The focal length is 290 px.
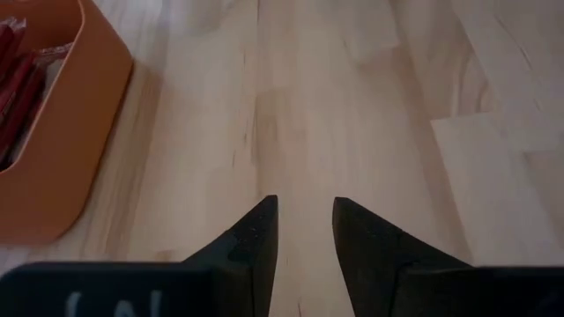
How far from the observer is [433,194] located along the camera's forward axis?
0.189 meters

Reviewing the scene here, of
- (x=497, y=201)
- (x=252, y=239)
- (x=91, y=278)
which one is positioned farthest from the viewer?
(x=497, y=201)

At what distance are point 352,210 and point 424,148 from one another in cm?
13.9

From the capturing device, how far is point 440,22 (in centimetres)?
24.4

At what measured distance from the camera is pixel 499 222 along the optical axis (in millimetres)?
172

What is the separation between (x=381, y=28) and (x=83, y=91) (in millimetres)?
281

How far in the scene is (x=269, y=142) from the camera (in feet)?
0.788

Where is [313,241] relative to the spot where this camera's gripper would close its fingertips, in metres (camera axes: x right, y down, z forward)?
(0.010, 0.036, 0.087)

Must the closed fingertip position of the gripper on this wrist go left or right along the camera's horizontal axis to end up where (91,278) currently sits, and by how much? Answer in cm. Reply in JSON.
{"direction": "left", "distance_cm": 3.3}

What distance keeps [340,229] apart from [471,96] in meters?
0.181

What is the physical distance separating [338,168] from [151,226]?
0.528 ft

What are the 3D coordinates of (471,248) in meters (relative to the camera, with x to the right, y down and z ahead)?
(0.113, 0.053, 0.170)

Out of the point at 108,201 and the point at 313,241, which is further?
the point at 108,201

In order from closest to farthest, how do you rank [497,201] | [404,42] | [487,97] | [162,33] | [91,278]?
[91,278]
[497,201]
[487,97]
[404,42]
[162,33]

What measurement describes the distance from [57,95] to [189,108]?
0.350ft

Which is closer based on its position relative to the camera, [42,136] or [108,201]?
[42,136]

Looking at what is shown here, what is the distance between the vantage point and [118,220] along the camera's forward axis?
0.813 ft

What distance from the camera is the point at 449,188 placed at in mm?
188

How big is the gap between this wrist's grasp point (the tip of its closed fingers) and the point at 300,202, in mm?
102

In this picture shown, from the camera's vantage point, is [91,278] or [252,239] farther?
[252,239]

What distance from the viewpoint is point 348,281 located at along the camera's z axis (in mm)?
90

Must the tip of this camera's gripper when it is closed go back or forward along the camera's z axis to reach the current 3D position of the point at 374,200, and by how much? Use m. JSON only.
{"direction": "forward", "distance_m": 0.088}

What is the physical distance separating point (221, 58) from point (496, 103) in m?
0.248

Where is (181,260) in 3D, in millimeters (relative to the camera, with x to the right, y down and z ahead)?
(-79, 76, 218)

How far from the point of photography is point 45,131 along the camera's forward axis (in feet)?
0.741

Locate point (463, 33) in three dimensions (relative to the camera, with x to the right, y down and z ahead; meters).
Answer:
(0.148, -0.106, 0.233)

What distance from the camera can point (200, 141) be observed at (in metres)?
0.260
